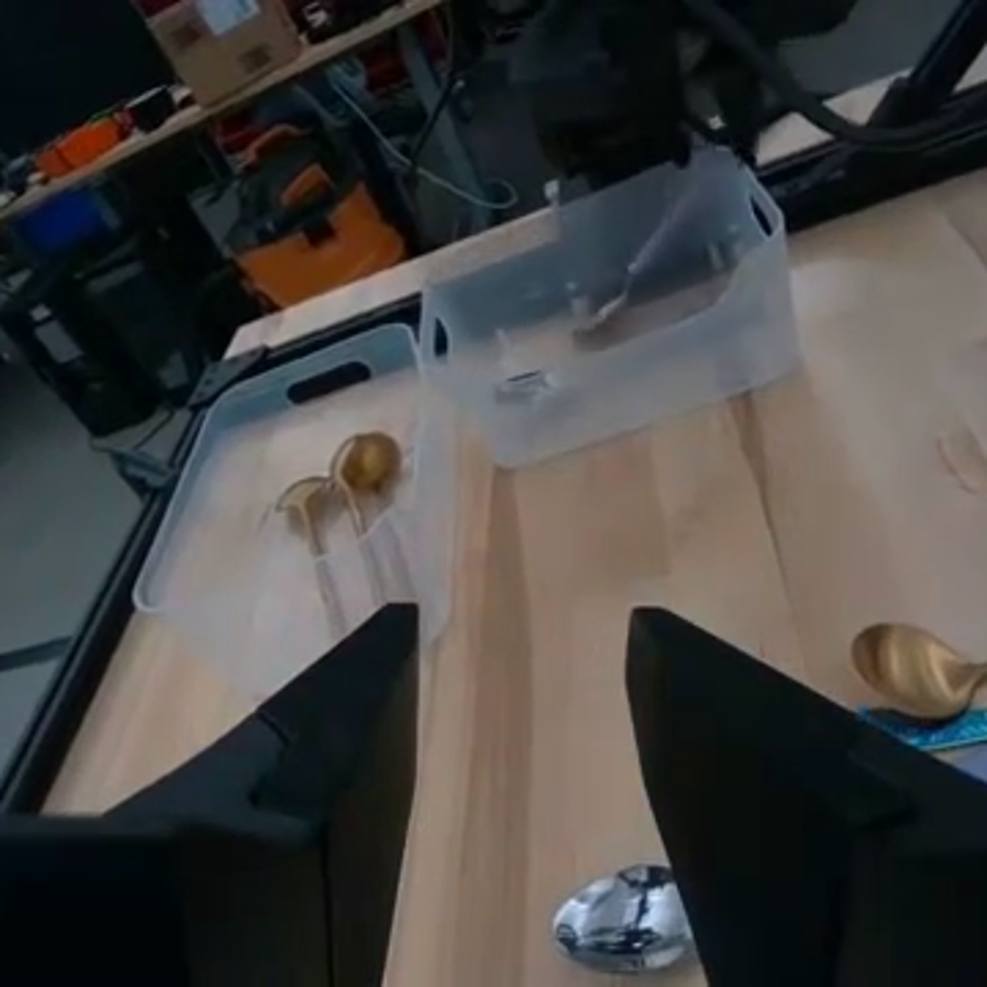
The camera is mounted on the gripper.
- In the wrist camera's image, what's the vertical gap between the silver spoon at x=620, y=930 and the gripper's pointing direction? Give it in centimetres.
- I'd say 16.6 cm down.
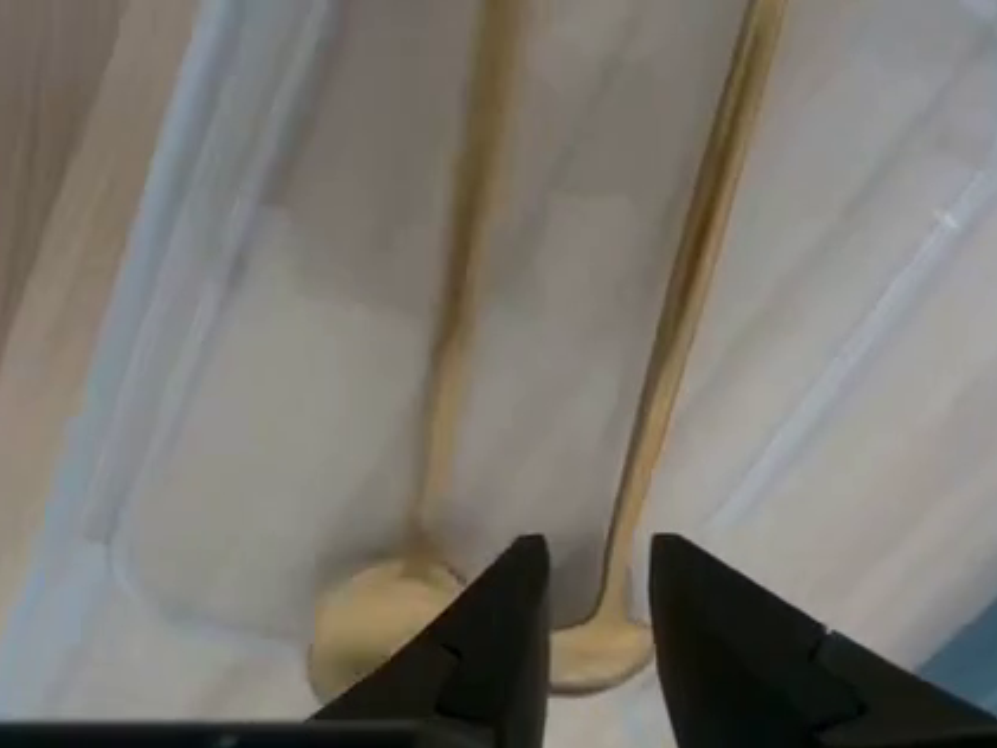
- In the wrist camera's image, what's the vertical gap between the gold spoon at x=602, y=649 and the gripper's pointing direction? Give it in centimetres.
- I'd say 5.1 cm down.
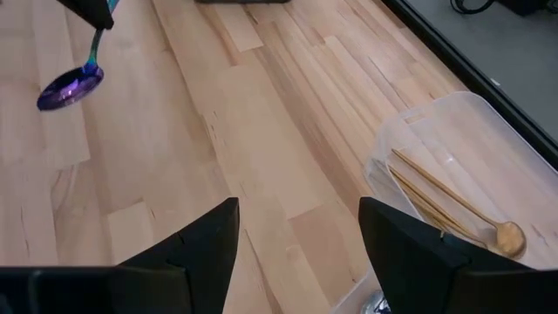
- In the wrist camera's image, what's the vertical gap between the spoon at x=76, y=83 and the gripper's pointing direction? Give it in centimetres.
- I'd say 3.3 cm up.
